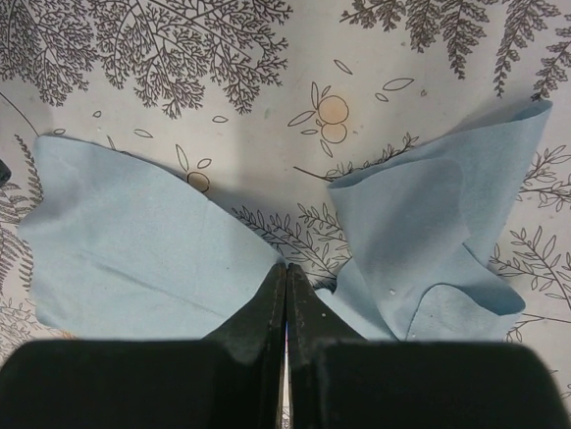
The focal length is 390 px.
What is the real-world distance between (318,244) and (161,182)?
69 millimetres

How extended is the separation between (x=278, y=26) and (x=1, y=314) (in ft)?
0.780

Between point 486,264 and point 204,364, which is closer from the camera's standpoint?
point 204,364

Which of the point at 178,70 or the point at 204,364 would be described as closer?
the point at 204,364

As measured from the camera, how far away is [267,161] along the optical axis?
144 millimetres

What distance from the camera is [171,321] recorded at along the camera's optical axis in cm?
20.1

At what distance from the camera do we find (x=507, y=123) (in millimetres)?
112

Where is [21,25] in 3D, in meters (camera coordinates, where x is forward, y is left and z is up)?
(0.139, 0.095, 0.068)

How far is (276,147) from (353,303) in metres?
0.072

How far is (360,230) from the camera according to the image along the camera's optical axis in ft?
0.476

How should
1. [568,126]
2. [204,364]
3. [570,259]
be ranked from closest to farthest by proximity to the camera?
[204,364] → [568,126] → [570,259]

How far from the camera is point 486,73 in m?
0.115

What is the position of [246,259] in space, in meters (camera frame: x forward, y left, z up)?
(0.163, 0.016, -0.019)

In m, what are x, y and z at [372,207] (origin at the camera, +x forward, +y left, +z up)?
(0.139, -0.031, 0.002)

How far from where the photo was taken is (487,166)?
0.395ft

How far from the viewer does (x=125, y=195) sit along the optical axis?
0.545 feet

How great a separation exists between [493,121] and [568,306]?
84mm

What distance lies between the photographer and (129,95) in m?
0.143

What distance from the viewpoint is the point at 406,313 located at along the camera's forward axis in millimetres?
153

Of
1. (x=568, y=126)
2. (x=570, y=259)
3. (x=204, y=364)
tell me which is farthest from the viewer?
(x=570, y=259)

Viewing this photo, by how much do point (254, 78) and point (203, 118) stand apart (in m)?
0.025

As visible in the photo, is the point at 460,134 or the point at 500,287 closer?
the point at 460,134
